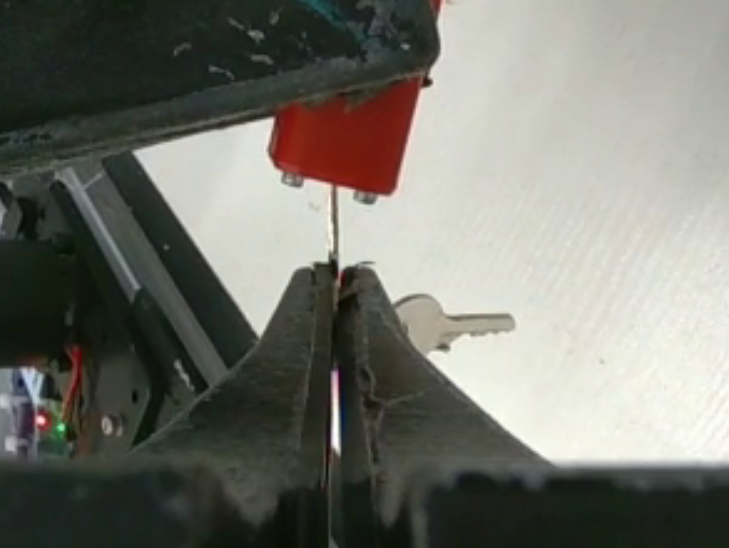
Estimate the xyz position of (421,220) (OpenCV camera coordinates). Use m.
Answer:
(0.018, -0.017, 0.302)

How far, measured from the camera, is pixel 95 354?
0.456 m

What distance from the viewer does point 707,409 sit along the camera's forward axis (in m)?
0.228

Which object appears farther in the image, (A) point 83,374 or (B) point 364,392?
(A) point 83,374

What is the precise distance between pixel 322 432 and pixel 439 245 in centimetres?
21.1

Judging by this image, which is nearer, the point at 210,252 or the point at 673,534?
the point at 673,534

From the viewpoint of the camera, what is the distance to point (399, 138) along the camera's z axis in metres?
0.129

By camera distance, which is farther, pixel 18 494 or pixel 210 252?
pixel 210 252

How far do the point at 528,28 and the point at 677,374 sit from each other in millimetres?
102

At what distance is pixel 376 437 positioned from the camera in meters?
0.085

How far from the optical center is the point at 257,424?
0.088m

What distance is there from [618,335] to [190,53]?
0.524ft

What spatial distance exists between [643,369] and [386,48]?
0.148 m

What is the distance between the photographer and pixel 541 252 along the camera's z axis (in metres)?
0.265

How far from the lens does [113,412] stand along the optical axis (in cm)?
44.1

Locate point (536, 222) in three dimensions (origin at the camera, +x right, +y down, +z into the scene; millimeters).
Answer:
(47, -14, 266)

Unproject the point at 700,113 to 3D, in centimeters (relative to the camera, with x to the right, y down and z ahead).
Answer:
(7.9, -3.8, 22.7)

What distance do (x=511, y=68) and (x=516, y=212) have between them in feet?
0.135

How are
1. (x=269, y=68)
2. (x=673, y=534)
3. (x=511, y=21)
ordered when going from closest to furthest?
(x=673, y=534) → (x=269, y=68) → (x=511, y=21)

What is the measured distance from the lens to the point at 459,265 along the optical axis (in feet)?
0.950

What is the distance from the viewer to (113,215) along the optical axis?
469mm

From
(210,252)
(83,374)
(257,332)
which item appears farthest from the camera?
(83,374)

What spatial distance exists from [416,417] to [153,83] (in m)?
0.055
